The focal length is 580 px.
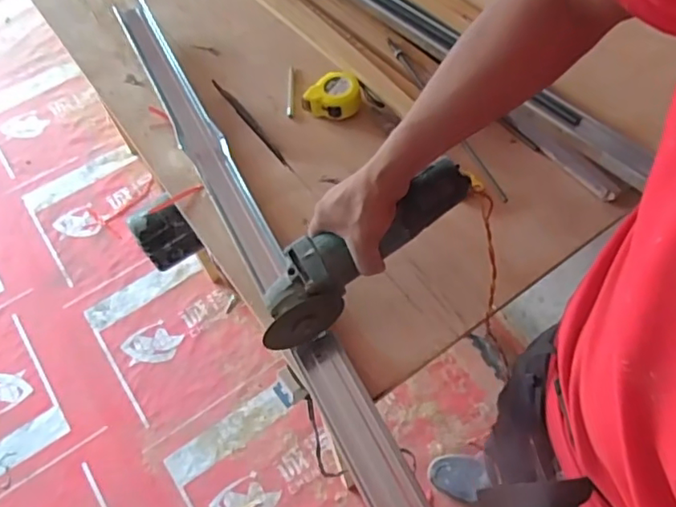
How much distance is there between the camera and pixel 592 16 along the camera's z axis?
42.8 centimetres

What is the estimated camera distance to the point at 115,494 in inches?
58.50

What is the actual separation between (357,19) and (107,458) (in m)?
1.264

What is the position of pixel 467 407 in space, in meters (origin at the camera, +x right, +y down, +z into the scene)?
(0.347, 0.408, 1.510)

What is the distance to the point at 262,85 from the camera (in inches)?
37.01

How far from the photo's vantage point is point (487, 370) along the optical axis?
154.6 cm

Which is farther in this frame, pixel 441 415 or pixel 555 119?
pixel 441 415

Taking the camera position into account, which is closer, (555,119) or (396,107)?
(555,119)

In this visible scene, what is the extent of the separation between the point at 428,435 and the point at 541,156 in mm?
901

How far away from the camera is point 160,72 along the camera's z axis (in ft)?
3.234

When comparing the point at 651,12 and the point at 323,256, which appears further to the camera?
the point at 323,256

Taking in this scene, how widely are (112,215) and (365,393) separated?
5.232 ft

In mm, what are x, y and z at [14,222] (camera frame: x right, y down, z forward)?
(-1111, -106, 2047)

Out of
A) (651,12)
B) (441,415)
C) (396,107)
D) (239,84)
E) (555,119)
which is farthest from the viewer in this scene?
(441,415)

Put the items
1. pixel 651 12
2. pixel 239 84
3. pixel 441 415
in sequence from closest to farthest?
1. pixel 651 12
2. pixel 239 84
3. pixel 441 415

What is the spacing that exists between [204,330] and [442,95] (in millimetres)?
1365

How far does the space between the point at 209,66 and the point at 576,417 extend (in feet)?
2.673

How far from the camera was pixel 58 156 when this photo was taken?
2.264 m

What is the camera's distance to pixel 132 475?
1511mm

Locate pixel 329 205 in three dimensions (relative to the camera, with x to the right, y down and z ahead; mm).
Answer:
(-7, -50, 610)

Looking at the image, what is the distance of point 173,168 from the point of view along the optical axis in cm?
86.9

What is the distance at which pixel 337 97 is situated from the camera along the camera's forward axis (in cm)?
86.4

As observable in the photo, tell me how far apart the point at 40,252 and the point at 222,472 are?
100.4cm
